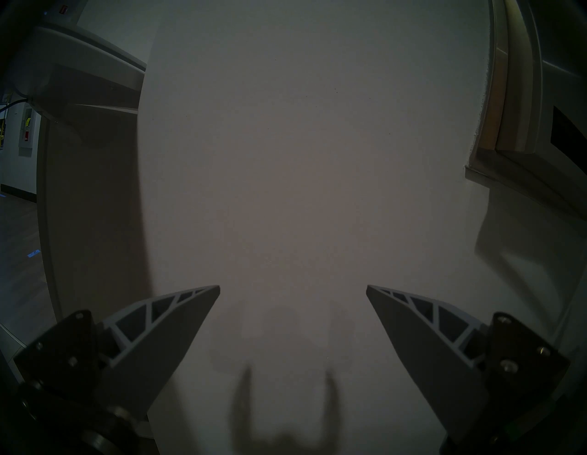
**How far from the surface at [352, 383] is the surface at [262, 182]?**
around 25.8 centimetres

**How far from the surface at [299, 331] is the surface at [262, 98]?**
around 21.5 centimetres

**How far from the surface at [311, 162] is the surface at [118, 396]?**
around 17.3 centimetres

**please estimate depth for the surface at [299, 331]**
around 22.4 centimetres

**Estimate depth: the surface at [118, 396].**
around 4.7 centimetres

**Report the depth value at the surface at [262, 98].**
around 16.0 centimetres

